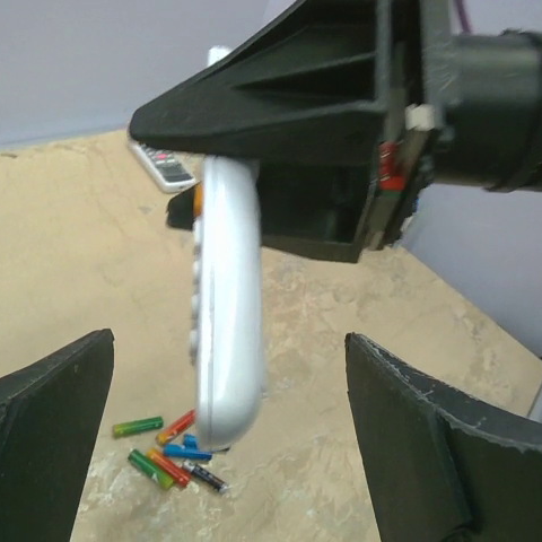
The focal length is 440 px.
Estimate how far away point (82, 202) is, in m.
0.565
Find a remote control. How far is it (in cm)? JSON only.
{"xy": [163, 166], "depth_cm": 64.4}
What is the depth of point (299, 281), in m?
0.591
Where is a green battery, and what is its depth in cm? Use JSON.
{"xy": [136, 457], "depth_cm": 36.6}
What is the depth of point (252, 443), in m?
0.416
